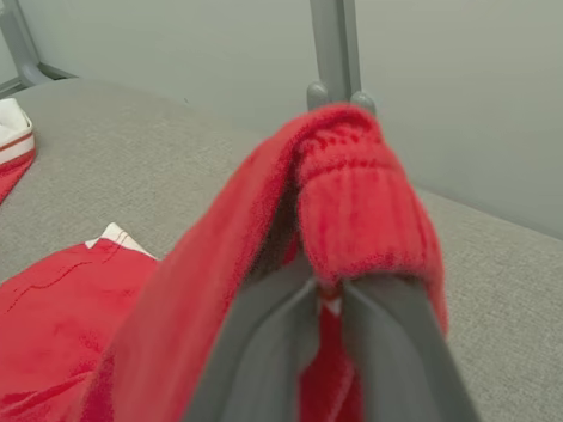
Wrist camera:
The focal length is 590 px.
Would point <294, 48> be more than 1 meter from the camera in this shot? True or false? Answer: False.
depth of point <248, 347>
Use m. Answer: 0.073
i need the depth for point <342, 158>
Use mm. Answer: 90
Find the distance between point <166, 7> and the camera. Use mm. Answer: 894
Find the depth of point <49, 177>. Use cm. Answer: 47.1
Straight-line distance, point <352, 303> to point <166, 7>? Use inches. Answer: 35.3
